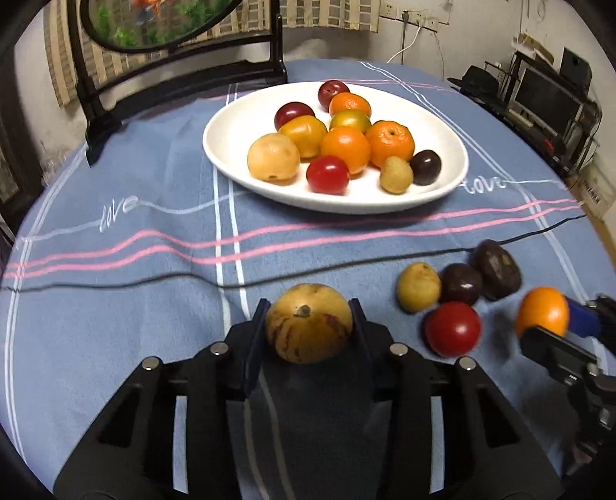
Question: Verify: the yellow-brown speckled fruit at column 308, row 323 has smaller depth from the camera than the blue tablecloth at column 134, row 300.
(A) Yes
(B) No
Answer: A

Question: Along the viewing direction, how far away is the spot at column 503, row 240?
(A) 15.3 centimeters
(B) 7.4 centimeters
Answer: A

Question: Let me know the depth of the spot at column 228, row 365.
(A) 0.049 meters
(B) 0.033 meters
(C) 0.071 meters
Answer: C

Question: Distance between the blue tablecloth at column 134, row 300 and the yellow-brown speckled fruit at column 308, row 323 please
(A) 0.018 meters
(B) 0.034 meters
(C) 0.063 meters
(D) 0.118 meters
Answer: D

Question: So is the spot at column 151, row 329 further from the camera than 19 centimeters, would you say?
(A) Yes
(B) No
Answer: B

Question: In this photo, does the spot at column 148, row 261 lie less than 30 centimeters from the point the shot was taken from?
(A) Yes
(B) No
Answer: A

